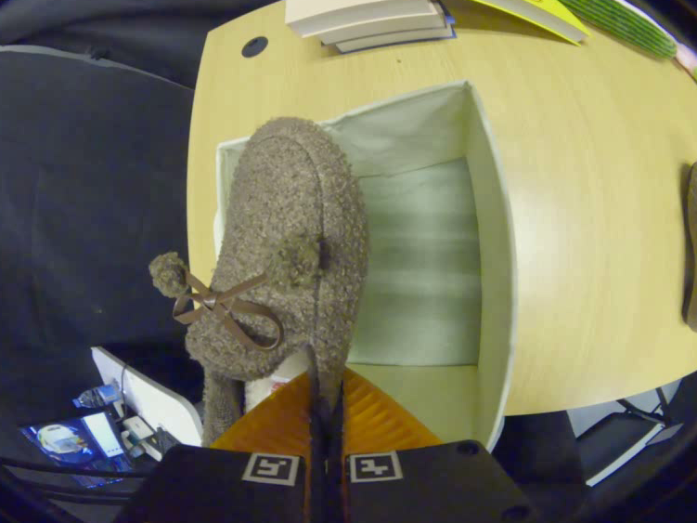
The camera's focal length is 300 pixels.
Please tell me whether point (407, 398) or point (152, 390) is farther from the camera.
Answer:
Point (152, 390).
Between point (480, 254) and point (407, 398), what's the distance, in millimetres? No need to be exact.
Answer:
182mm.
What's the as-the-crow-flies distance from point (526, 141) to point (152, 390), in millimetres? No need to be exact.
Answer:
905mm.
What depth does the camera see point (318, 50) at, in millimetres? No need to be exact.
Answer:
354mm.
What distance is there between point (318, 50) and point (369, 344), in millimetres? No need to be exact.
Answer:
482mm.
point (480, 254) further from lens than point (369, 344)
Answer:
No.
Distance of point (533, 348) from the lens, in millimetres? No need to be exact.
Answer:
290mm.
